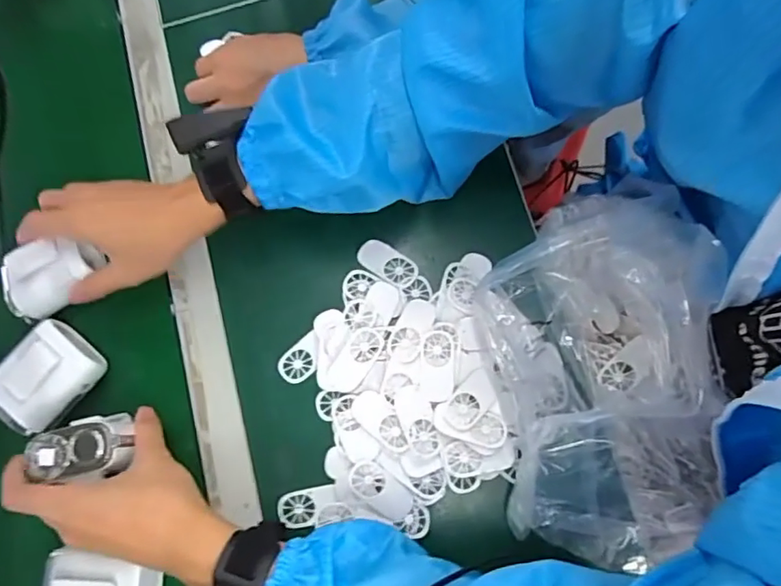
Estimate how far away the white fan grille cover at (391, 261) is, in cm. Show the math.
Edge pixels: (360, 247), (414, 279)
Physical size ≈ 5.7 cm
Size in pixels = √((414 - 360)² + (279 - 247)²) = 63 px
Focal length ≈ 530 px
Distance from the camera = focal length · physical size / size in pixels = 530 · 5.7 / 63 = 48.0 cm
